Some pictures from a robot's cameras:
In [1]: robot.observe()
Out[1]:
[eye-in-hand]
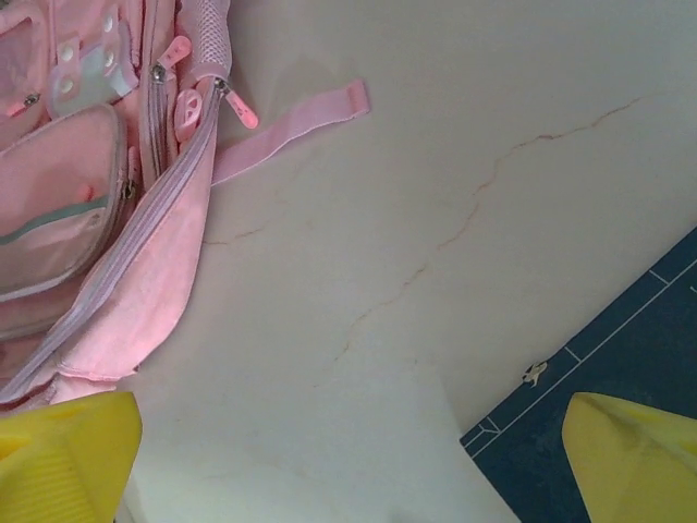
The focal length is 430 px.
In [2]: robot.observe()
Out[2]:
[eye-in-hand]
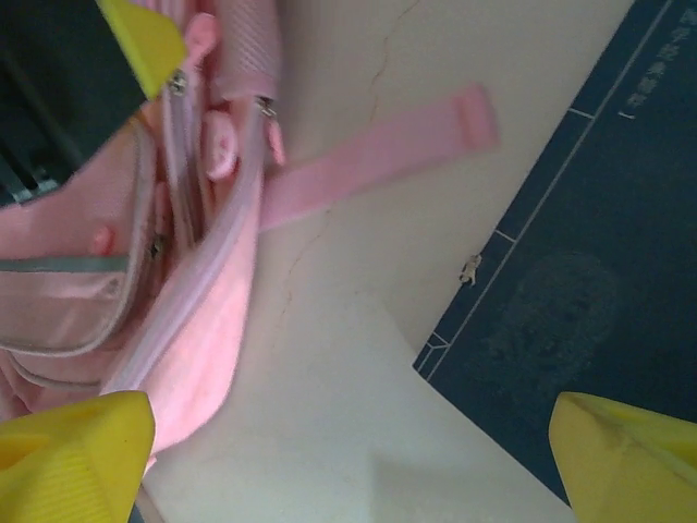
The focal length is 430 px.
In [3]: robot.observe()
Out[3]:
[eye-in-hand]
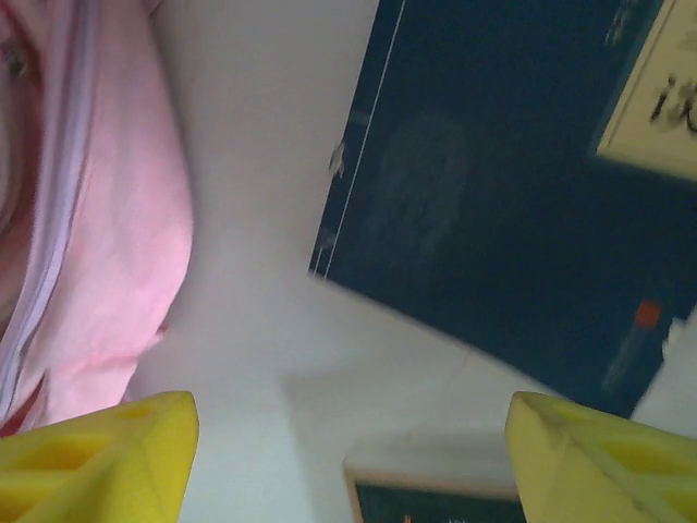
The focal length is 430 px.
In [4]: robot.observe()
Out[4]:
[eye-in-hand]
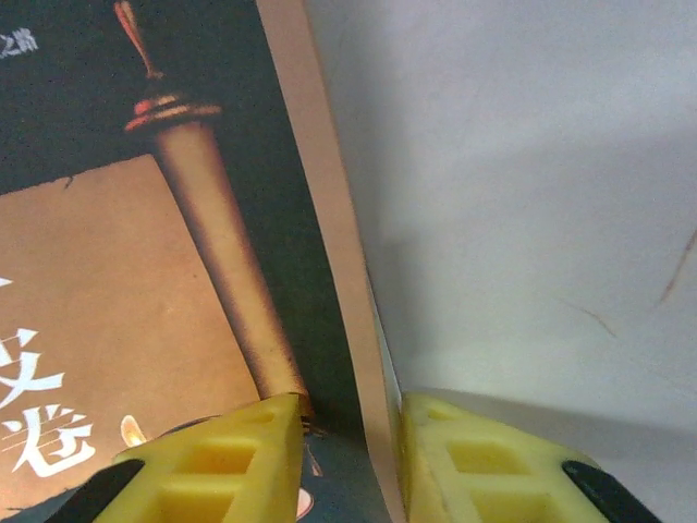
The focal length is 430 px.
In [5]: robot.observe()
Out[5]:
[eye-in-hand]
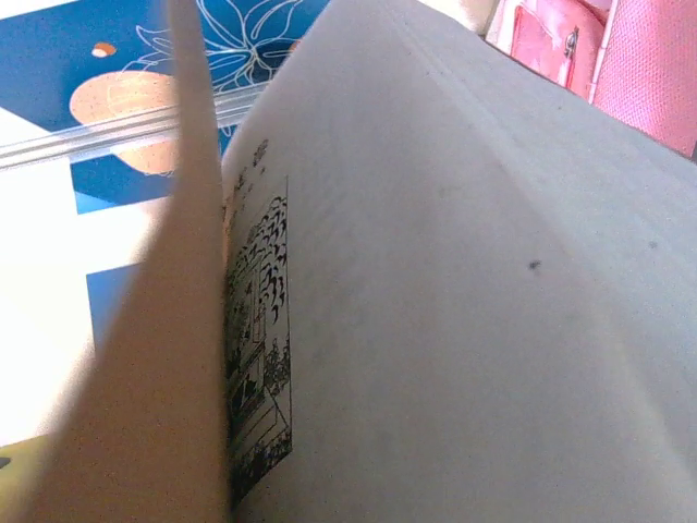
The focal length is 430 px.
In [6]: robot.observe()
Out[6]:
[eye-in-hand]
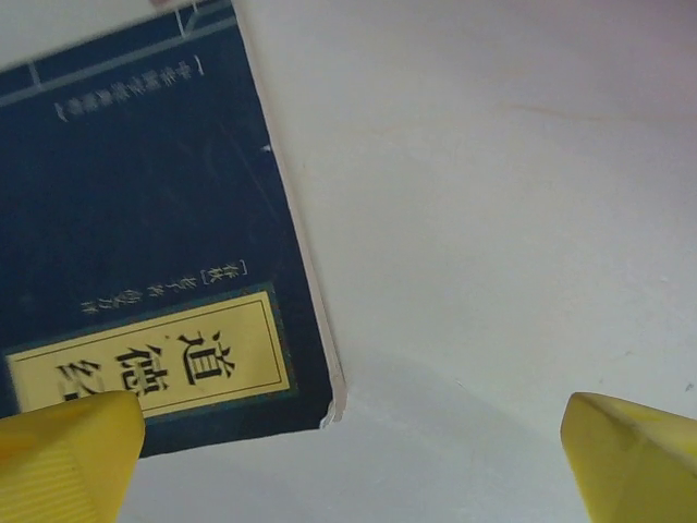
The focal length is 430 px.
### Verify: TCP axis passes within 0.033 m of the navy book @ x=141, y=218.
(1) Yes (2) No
2

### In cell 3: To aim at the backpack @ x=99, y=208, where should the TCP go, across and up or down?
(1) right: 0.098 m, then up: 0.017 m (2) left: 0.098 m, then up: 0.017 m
2

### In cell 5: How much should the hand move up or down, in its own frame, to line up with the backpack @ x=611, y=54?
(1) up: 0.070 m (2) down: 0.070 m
1

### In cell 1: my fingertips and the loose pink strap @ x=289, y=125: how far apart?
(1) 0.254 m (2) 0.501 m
1

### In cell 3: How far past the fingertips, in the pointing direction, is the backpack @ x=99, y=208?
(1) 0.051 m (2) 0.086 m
2

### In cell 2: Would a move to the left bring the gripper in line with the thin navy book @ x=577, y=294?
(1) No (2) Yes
1

